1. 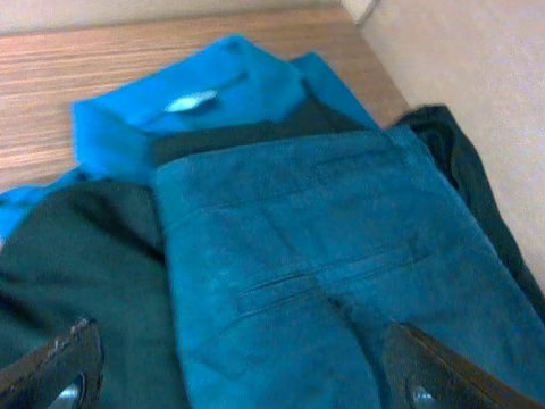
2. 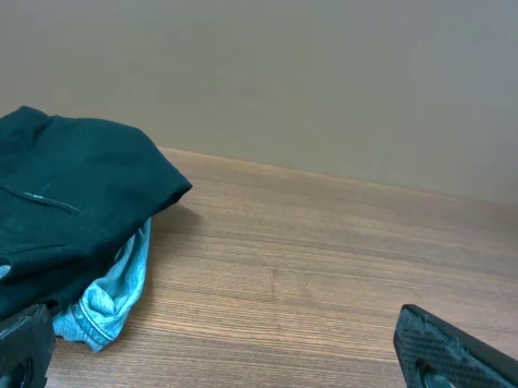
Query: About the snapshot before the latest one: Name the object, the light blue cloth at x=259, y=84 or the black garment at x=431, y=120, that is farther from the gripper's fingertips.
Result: black garment
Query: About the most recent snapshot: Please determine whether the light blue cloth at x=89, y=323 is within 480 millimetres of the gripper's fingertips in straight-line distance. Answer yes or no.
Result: yes
